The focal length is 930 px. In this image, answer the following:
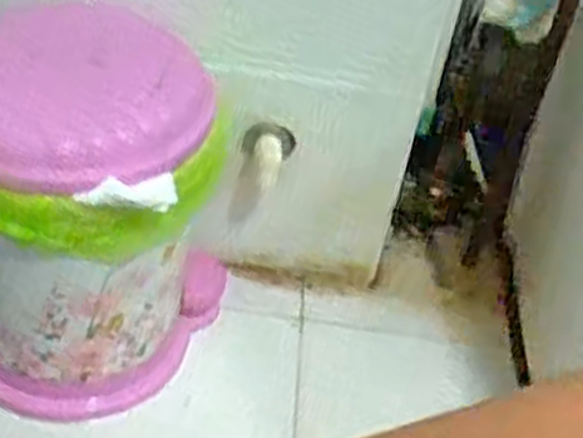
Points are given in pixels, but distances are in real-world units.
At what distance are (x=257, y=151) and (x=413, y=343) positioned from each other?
0.280m

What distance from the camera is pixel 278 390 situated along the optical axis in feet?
3.282

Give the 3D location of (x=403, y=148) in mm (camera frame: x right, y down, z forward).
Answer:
(118, -75, 995)

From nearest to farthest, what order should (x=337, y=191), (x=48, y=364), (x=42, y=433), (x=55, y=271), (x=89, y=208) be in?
(x=89, y=208)
(x=55, y=271)
(x=48, y=364)
(x=42, y=433)
(x=337, y=191)

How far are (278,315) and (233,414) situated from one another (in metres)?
0.120

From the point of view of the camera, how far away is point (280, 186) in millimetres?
1009

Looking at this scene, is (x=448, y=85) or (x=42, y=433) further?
(x=448, y=85)

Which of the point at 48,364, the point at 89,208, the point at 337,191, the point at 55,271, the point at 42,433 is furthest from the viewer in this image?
the point at 337,191

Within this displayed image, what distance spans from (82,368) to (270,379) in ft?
0.741

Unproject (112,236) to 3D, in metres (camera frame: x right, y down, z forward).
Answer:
(-0.145, 0.014, 0.746)

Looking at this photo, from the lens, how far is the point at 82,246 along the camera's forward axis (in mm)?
740

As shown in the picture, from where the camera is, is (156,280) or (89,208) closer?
(89,208)

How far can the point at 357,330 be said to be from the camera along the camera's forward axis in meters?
1.042

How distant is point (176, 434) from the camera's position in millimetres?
965

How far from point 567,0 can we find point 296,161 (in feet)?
1.018

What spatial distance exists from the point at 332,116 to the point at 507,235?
0.271 m

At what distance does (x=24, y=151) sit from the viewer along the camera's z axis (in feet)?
2.251

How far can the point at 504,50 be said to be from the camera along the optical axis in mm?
969

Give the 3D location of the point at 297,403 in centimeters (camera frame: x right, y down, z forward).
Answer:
(0.6, 19.8, 100.6)

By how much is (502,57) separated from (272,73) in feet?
0.818

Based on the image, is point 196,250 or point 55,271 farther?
point 196,250

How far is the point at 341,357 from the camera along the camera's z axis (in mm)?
1033

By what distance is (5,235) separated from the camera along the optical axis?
722 mm
